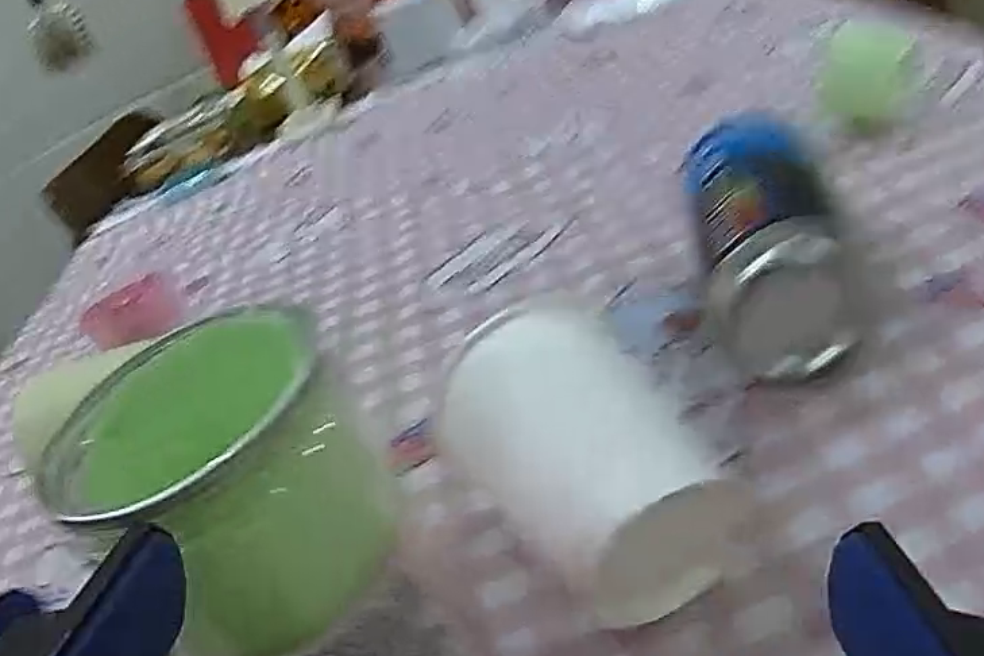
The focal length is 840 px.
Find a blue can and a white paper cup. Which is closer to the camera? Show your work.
Blue can: pixel (780, 307), depth ≈ 27.1 cm
White paper cup: pixel (548, 417), depth ≈ 23.4 cm
Comparison: 23.4 < 27.1
Closer: white paper cup
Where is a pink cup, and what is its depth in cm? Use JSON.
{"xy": [151, 307], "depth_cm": 43.9}
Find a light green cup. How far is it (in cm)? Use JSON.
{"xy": [226, 490], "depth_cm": 13.2}
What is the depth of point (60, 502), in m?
0.14
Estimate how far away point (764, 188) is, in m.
0.29
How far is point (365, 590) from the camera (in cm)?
15.3
